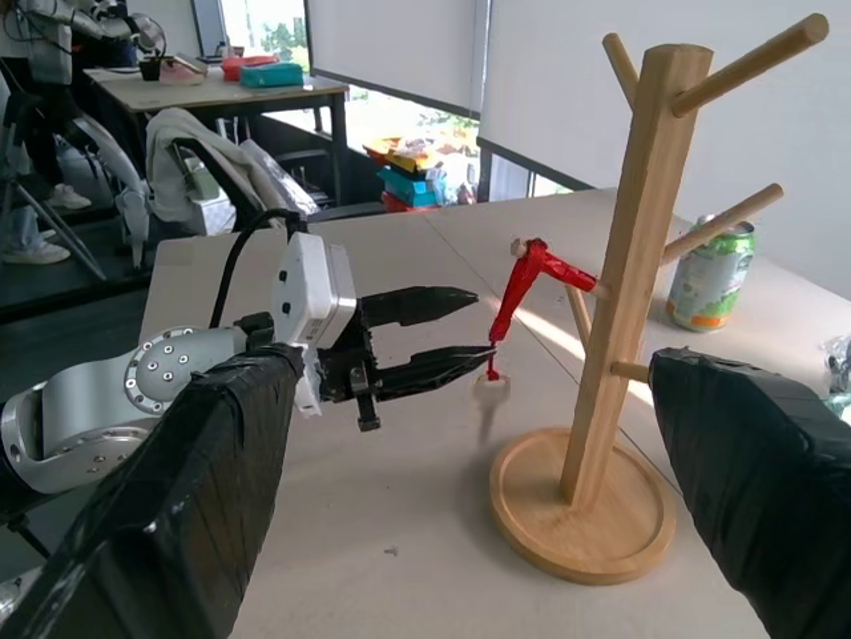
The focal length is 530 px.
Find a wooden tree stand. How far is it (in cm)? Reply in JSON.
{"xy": [580, 505], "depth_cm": 35.4}
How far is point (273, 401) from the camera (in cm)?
8.7
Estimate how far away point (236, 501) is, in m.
0.07
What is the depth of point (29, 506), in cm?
29.4
